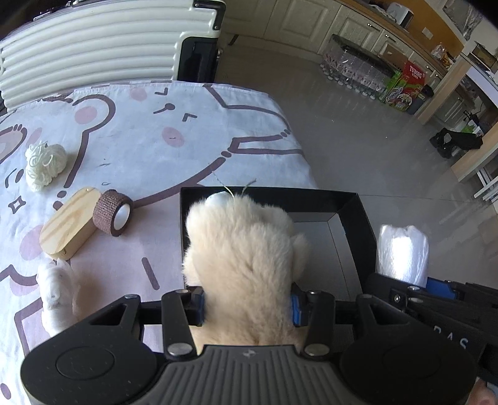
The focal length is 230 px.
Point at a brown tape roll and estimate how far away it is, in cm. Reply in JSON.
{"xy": [114, 213], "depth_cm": 19.5}
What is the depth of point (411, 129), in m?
1.12
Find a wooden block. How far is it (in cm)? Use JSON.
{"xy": [70, 223], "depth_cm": 19.0}
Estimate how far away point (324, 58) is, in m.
1.02
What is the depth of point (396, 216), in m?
0.64
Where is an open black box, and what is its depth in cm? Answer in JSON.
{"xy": [342, 202], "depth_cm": 26.5}
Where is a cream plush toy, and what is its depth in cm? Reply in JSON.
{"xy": [246, 249], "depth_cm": 11.2}
